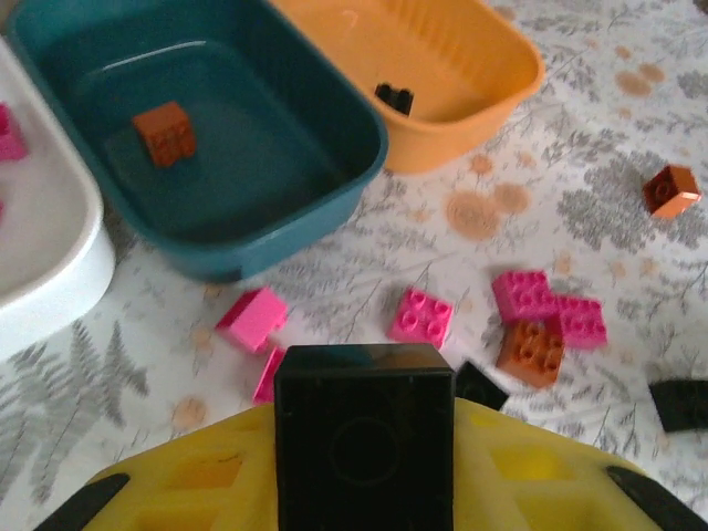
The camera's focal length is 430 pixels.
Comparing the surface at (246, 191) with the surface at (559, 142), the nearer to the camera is the surface at (246, 191).
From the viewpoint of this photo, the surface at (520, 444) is 0.07 m away.
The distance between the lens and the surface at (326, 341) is 0.27 m.
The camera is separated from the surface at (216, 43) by 0.36 m.
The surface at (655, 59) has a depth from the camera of 0.49 m.
